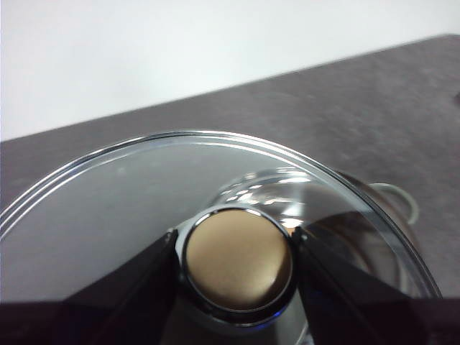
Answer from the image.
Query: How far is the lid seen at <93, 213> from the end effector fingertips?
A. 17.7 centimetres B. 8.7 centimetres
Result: B
